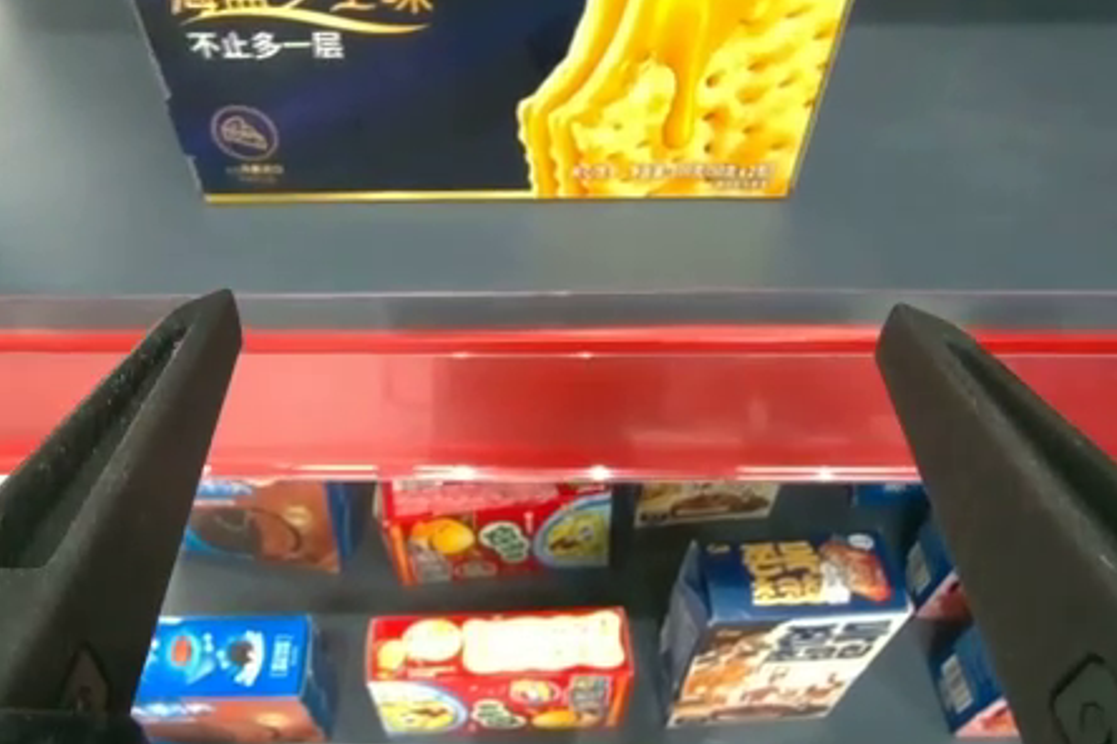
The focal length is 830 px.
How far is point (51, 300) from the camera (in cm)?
20.2
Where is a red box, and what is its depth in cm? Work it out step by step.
Pixel: (474, 669)
Edge pixels: (368, 677), (632, 666)
Apparent size = sqrt((632 - 368)^2 + (677 - 666)^2) = 264 px
Actual size: about 14.7 cm
Distance = focal length * actual size / apparent size = 830 * 14.7 / 264 = 46.2 cm
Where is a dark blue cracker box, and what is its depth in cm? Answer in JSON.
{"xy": [237, 682], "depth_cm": 45.4}
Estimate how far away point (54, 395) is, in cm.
20.8
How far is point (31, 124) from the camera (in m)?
0.244
